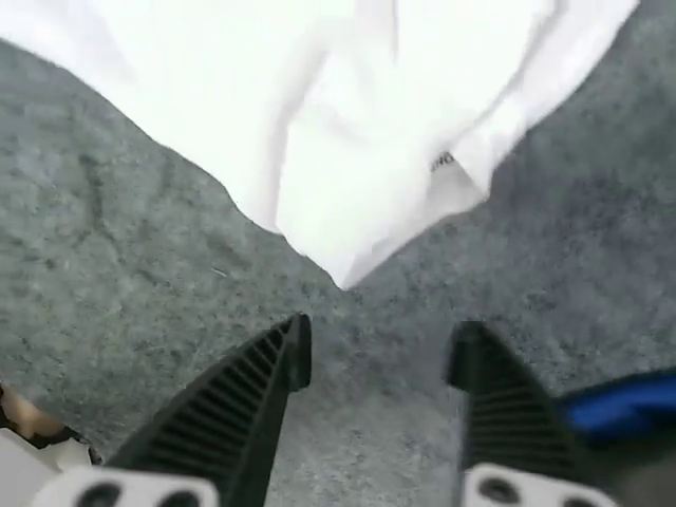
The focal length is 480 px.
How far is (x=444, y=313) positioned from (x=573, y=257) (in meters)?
0.05

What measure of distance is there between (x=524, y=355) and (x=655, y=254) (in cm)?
6.5

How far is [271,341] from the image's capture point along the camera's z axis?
0.399 feet

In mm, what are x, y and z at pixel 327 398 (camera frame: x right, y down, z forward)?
(-2, 70, 227)

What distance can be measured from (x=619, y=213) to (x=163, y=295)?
0.18 m

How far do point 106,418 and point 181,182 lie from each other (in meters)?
0.14

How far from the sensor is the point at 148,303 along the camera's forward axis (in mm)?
208

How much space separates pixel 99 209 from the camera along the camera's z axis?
0.619ft

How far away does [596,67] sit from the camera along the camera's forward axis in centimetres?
15.6

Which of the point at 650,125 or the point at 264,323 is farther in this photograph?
the point at 264,323

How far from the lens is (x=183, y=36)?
15.8cm

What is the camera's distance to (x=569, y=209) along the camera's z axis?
0.584 ft

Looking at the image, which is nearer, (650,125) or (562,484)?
(562,484)

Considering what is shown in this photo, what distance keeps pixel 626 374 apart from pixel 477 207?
0.352 feet

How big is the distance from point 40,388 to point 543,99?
0.832ft

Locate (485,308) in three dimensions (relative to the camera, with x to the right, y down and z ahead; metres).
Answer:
(0.063, 0.025, 0.199)

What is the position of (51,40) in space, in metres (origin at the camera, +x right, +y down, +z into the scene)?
(-0.094, -0.070, 0.161)

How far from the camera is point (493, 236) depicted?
0.18 meters

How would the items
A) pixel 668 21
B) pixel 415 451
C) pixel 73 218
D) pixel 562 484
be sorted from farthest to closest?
pixel 415 451
pixel 73 218
pixel 668 21
pixel 562 484

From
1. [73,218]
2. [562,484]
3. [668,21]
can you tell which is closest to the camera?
[562,484]

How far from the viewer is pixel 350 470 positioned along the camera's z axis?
0.25 meters

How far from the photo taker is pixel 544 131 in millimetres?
166

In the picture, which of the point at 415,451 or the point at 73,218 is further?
the point at 415,451
